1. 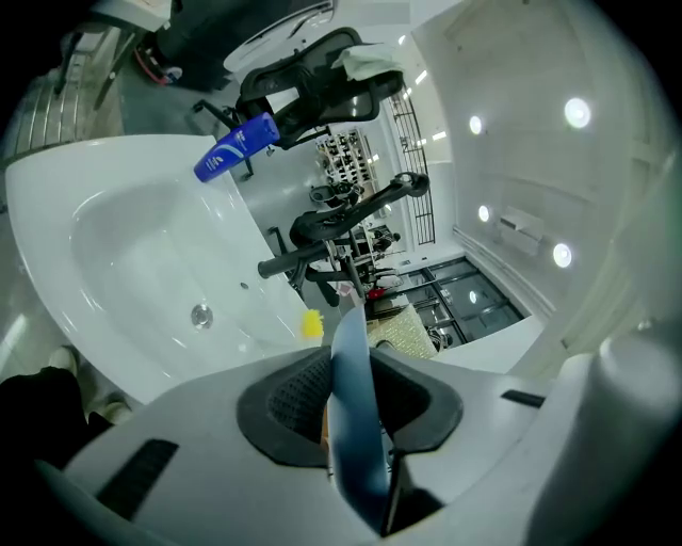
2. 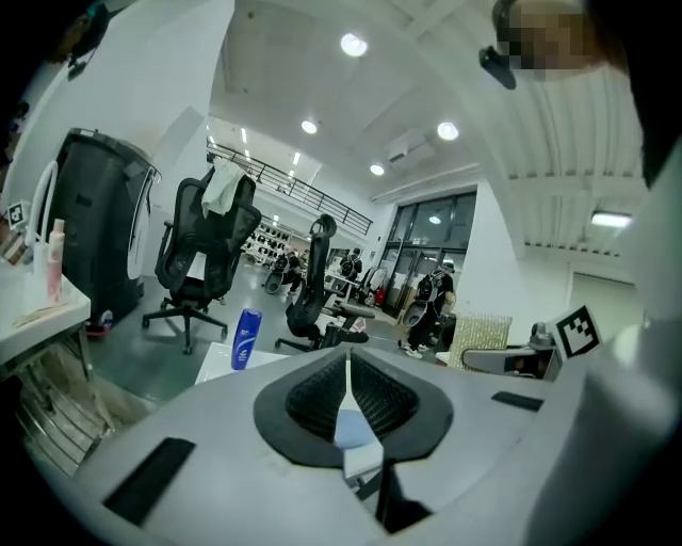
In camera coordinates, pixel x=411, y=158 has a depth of 14.5 feet.
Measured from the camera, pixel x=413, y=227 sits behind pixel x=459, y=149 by 7.6 feet.
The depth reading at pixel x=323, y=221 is 3.5 feet.
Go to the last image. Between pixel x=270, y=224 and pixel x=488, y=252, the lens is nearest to pixel x=488, y=252.
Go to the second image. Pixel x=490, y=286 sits 9.0 feet from the camera.
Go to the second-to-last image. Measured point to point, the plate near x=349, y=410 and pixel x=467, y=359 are 13.7 feet apart.
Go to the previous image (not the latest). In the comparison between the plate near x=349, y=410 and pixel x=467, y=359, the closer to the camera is the plate near x=349, y=410.
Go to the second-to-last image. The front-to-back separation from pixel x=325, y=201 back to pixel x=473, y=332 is 2.5 feet.
